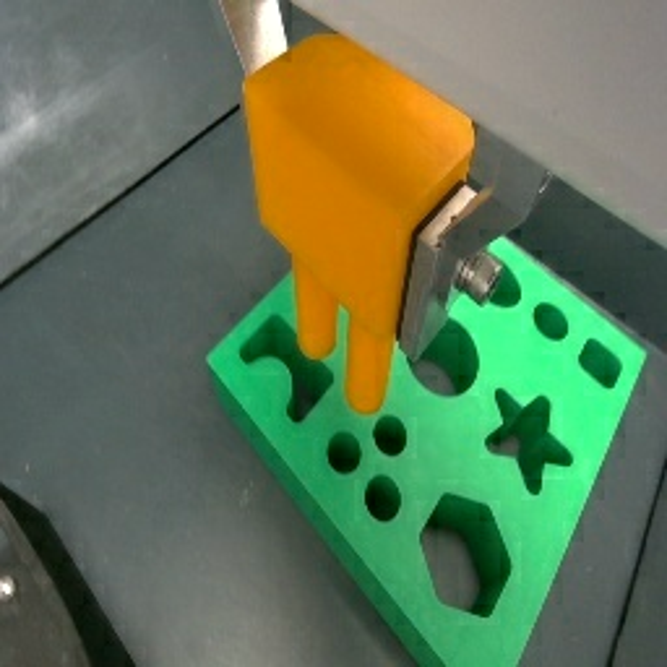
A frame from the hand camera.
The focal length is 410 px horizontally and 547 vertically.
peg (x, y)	(x=353, y=199)
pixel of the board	(x=287, y=418)
